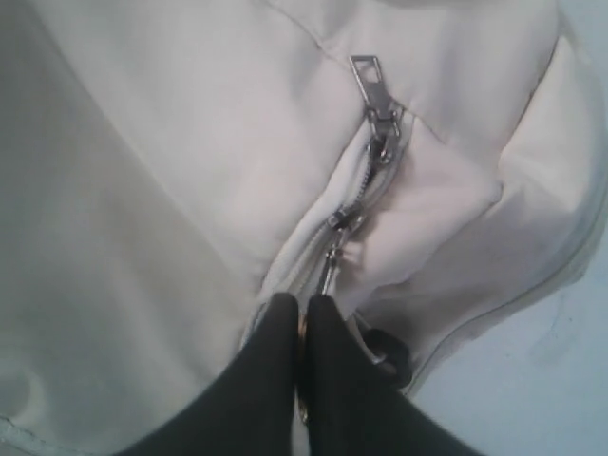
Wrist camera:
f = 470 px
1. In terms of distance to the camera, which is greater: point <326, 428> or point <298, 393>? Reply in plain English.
Point <298, 393> is further away.
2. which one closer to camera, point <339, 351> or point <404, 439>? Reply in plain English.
Point <404, 439>, it seems.
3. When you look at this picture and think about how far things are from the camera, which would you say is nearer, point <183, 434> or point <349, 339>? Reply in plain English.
Pretty sure it's point <183, 434>.
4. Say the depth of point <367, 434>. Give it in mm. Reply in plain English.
Estimated at 63 millimeters.
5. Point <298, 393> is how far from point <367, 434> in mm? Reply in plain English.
Estimated: 47 millimeters.
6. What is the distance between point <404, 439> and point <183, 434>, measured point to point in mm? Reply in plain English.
Around 29 millimeters.
